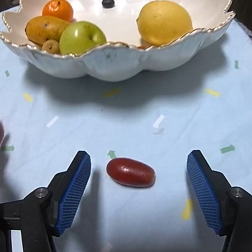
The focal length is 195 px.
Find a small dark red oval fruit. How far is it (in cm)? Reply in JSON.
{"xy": [131, 171], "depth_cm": 12.4}
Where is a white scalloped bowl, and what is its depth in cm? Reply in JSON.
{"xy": [117, 65], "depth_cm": 13.7}
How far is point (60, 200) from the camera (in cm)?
6.8
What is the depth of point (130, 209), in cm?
11.9
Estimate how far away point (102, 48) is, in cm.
11.6
